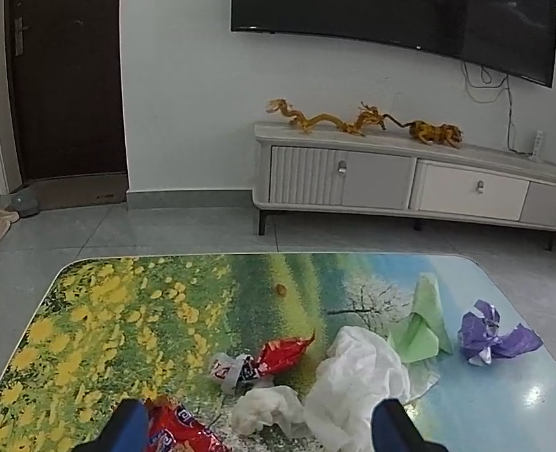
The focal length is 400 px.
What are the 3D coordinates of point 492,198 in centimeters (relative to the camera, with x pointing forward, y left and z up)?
(164.0, -97.3, 16.4)

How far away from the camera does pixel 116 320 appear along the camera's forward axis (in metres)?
0.386

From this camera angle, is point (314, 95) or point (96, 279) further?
point (314, 95)

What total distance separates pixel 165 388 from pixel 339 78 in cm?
161.3

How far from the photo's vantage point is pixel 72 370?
1.034 ft

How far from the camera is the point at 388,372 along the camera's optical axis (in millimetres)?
290

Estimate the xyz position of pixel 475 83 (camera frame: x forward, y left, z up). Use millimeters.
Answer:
(1700, -956, 736)

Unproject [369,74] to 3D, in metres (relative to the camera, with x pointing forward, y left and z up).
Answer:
(1.659, -0.403, 0.687)

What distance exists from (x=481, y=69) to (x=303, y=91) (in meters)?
0.897

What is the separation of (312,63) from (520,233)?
4.698 feet

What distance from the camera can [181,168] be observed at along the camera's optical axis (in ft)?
5.957

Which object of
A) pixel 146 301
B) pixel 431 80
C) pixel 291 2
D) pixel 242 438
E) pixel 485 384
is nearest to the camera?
pixel 242 438

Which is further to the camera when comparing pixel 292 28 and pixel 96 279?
pixel 292 28

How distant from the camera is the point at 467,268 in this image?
52.6 centimetres

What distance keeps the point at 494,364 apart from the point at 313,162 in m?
1.241

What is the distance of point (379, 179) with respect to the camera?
62.04 inches

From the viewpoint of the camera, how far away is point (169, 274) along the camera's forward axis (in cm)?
47.0

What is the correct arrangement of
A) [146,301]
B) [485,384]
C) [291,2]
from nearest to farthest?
1. [485,384]
2. [146,301]
3. [291,2]

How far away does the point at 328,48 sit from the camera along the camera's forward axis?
1.606 meters

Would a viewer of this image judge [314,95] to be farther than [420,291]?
Yes

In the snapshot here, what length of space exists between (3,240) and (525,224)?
8.192 feet

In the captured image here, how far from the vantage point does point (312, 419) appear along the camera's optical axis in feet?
0.873
